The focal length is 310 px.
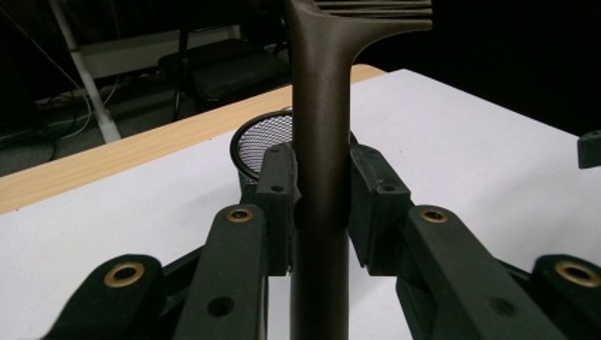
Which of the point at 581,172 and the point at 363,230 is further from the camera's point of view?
the point at 581,172

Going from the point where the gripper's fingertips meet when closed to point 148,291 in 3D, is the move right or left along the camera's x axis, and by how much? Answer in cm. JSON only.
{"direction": "left", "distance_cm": 3.7}

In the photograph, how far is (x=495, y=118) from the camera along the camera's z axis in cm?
44.6

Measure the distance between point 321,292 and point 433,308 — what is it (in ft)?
0.107

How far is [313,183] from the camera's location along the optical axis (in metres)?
0.089

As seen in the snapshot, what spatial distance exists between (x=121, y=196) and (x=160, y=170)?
0.048 meters

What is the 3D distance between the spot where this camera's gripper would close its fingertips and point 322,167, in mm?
25

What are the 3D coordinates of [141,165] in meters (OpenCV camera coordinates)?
(-0.179, -0.006, 0.344)

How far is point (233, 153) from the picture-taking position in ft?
0.682

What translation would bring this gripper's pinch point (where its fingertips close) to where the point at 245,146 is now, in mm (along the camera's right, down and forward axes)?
(-52, -20, 125)

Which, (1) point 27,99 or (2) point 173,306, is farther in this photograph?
(1) point 27,99

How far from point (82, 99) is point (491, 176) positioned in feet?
6.381

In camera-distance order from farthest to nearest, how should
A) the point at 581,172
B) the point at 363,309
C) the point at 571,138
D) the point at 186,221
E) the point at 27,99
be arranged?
the point at 27,99, the point at 571,138, the point at 581,172, the point at 186,221, the point at 363,309

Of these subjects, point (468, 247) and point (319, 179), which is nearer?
point (468, 247)

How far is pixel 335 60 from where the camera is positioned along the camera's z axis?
0.285ft

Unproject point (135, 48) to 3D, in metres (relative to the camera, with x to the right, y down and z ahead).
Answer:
(-0.735, -0.541, 1.360)

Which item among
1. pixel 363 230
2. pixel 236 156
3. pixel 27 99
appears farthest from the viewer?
pixel 27 99

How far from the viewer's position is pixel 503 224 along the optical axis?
0.965 ft

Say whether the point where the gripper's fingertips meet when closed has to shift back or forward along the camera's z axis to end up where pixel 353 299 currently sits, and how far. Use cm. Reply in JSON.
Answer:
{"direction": "forward", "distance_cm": 12.2}

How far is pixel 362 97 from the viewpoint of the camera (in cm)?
47.7

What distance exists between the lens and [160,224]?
282 millimetres

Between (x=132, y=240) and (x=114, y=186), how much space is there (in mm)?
82

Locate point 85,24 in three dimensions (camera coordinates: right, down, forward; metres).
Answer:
(-1.082, -0.733, 1.535)

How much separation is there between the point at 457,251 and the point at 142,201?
307mm

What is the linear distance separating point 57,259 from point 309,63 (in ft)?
0.917

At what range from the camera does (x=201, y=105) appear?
38.96 inches

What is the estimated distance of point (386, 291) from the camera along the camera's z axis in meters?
0.239
